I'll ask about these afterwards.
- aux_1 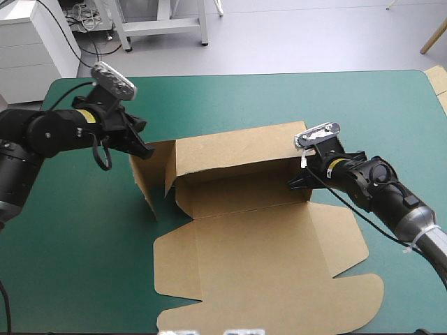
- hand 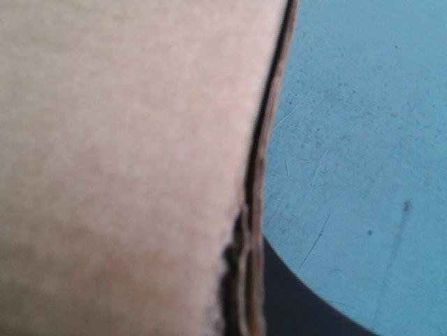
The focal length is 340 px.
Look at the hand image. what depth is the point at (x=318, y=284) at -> approx. 24.0 centimetres
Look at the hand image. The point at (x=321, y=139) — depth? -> approx. 27.8 centimetres
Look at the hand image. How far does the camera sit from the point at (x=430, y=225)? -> approx. 26.3 centimetres
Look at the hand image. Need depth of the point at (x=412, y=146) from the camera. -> approx. 28.4 centimetres
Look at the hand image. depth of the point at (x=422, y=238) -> approx. 25.9 centimetres
